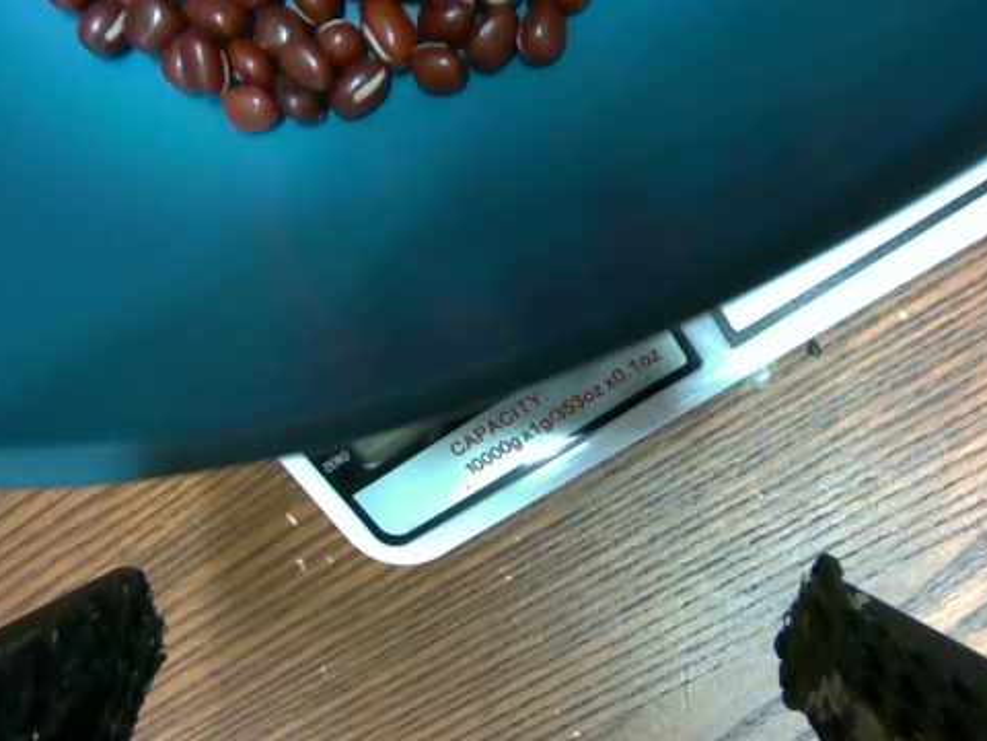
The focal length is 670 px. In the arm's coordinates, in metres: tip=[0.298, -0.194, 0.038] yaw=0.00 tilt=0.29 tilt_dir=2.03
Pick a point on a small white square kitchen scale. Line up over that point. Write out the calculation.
Small white square kitchen scale: pixel (426, 482)
Going straight down, the gripper lands at: (501, 520)
Gap right in the image ≈ -0.014 m
Gap up in the image ≈ 0.007 m
Image right, in the arm's axes = (cos(yaw), sin(yaw)) = (cos(0.00), sin(0.00)) = (1.000, 0.000)
Image up, in the arm's axes = (-sin(yaw), cos(yaw)) = (0.000, 1.000)
Move = gap right × image right + gap up × image up = -0.014 × (1.000, 0.000) + 0.007 × (0.000, 1.000) = (-0.014, 0.007) m
New position = tip + move = (0.298, -0.194) + (-0.014, 0.007) = (0.284, -0.187) m
Distance to move = √((-0.014)² + 0.007²) = 0.016 m
Already lined up (within 0.02 m)? 0.016 < 0.02, so yes
